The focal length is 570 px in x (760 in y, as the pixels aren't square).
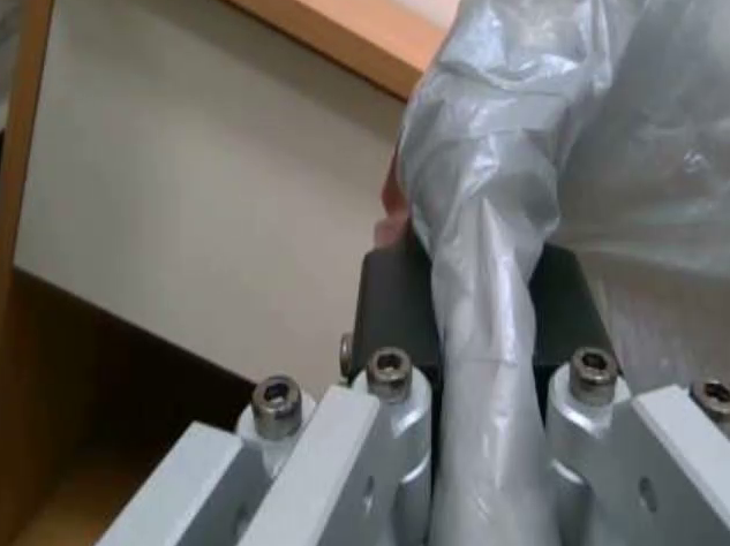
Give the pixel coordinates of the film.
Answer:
[717, 100]

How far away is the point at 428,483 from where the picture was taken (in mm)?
99

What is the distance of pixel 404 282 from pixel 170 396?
55.4 cm

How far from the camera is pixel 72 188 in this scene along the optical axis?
1.002 feet

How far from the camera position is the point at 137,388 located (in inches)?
24.00

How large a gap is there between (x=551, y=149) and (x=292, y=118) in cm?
18.4

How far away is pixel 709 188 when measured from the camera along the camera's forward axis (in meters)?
0.139

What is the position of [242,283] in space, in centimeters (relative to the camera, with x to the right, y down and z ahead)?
(-6.5, 0.4, 31.1)

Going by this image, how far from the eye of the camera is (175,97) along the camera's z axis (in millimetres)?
285

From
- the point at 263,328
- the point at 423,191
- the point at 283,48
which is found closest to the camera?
the point at 423,191

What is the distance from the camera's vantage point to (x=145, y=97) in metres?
0.287

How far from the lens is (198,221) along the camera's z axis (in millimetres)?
303

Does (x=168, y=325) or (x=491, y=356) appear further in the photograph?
(x=168, y=325)

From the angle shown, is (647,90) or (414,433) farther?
(647,90)

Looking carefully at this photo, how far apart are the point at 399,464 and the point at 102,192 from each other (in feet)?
0.849

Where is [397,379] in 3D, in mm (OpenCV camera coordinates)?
(6, 14, 98)

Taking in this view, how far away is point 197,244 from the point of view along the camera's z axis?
12.07 inches
